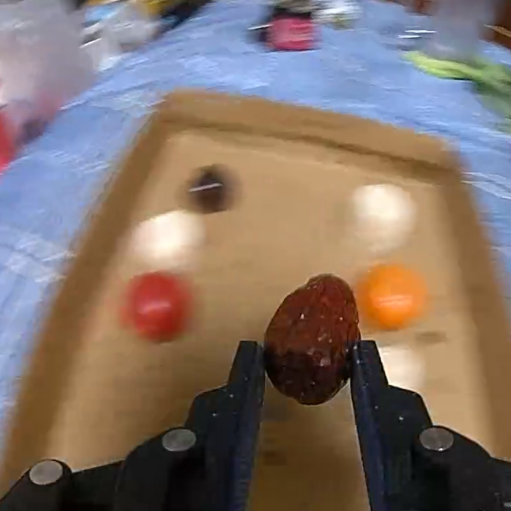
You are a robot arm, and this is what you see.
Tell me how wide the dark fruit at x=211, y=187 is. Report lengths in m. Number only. 0.025
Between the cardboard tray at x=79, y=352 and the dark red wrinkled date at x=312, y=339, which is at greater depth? cardboard tray
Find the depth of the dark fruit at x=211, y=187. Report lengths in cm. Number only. 24.2
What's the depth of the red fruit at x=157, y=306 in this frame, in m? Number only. 0.177
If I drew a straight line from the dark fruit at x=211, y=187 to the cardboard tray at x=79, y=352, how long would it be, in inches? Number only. 4.5
